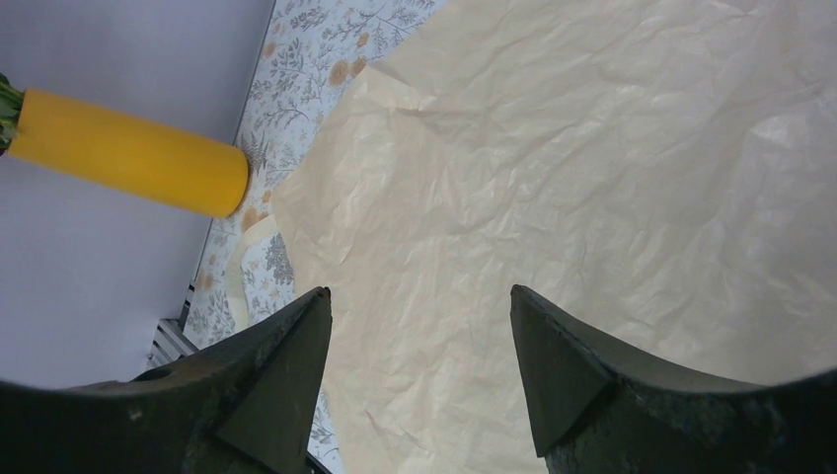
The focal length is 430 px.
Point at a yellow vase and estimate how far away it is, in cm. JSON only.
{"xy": [91, 142], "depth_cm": 52.2}
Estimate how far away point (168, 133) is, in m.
0.599
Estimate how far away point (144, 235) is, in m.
0.756
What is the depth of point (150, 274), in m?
0.780
